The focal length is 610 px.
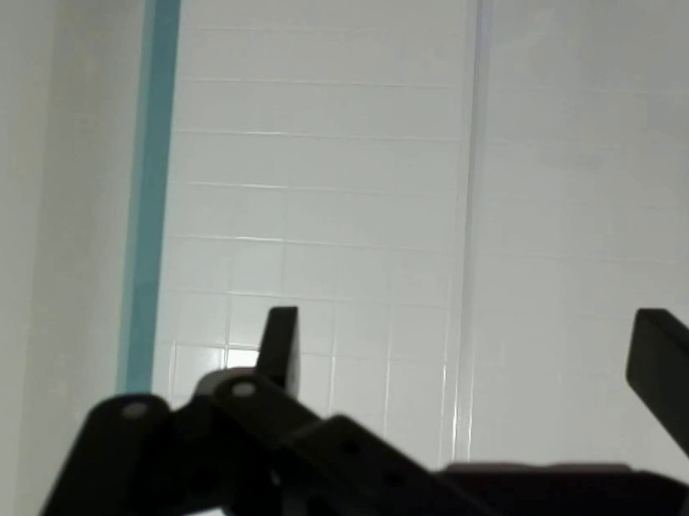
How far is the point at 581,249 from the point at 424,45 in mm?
507

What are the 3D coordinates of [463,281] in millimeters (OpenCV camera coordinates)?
(231, 46, 1180)

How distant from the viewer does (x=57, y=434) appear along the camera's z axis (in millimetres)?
1249

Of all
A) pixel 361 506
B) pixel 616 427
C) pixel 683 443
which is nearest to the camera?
pixel 361 506

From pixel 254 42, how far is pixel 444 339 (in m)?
0.715

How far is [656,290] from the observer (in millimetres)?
1147

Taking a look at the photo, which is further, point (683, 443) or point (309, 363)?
point (309, 363)

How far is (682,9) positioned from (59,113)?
1.252 m

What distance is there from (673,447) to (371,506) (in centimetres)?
126.0

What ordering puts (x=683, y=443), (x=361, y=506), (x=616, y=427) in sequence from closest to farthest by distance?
(x=361, y=506), (x=683, y=443), (x=616, y=427)

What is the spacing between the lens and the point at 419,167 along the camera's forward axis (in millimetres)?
1206

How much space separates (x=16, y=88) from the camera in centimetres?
117.7

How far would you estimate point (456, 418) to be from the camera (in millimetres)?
1172

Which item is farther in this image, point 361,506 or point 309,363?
point 309,363

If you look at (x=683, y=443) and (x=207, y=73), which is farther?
(x=207, y=73)

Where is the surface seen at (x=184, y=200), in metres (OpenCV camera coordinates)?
(-0.325, -0.118, 1.251)

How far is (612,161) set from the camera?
117.2cm

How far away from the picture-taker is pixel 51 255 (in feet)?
4.114

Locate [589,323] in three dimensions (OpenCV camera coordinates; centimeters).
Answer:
(46.8, 12.5, 116.1)

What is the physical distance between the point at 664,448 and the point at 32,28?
1.451 metres

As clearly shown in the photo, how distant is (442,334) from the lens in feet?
3.905

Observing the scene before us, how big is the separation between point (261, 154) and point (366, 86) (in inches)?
9.93

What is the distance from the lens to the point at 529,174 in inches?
46.89
